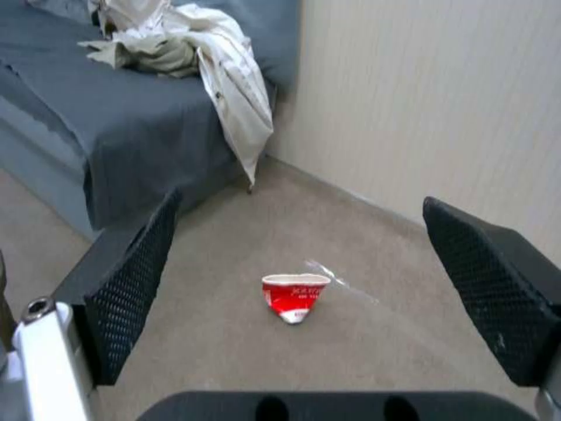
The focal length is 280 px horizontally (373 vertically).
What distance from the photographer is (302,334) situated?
0.642 metres

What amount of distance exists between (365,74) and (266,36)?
1.188 ft

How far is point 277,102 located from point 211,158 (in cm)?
45.4

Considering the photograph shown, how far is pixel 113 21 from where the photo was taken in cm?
105.7

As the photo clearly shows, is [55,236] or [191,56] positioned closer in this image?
[55,236]

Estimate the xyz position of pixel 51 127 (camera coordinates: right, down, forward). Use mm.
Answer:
(-498, -138, 614)

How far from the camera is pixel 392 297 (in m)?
0.772

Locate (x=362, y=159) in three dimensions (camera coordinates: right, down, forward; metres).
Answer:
(0.309, -0.150, 1.098)

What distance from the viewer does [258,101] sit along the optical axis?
36.35 inches

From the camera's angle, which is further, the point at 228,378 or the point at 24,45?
the point at 24,45

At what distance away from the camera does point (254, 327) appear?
635 mm

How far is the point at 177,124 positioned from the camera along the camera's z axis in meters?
0.723

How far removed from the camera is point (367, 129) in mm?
1056

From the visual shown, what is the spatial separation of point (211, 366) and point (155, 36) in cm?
74.5

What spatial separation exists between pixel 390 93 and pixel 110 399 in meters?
0.999

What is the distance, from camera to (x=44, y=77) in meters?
0.685

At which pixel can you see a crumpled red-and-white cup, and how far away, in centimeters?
(295,295), 64.9 centimeters

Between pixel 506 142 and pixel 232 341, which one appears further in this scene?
pixel 506 142
